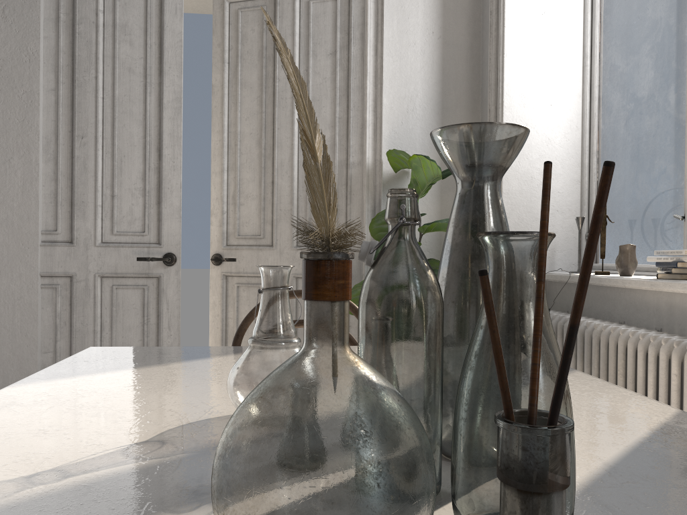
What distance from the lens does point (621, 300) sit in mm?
2598

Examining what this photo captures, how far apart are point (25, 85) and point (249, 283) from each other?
171cm

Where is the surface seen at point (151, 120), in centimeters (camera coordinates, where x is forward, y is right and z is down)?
(348, -112, -83)

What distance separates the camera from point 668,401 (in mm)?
2105

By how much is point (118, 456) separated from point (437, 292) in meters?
0.41

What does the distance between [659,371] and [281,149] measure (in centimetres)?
250

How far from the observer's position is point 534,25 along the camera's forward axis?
330 cm

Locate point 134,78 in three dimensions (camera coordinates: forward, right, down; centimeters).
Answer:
(347, -122, -108)

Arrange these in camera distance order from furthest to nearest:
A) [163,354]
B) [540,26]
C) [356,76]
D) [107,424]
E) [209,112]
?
[209,112] → [356,76] → [540,26] → [163,354] → [107,424]

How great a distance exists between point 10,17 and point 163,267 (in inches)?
64.5

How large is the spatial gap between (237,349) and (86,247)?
7.62 ft

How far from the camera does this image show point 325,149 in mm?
458

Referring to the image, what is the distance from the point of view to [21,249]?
11.1 feet

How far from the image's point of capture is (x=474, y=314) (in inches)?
26.0

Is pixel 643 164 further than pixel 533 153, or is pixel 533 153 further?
pixel 533 153

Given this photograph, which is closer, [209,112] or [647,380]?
[647,380]

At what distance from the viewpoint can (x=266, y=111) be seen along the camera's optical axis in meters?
3.79

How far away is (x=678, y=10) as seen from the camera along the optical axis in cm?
260

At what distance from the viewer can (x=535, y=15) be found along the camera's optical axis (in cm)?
330

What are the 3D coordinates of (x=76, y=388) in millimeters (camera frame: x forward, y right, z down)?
(1027, -460, 218)

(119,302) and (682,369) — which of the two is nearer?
(682,369)

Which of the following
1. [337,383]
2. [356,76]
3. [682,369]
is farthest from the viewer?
[356,76]

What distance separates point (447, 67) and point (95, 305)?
252 centimetres
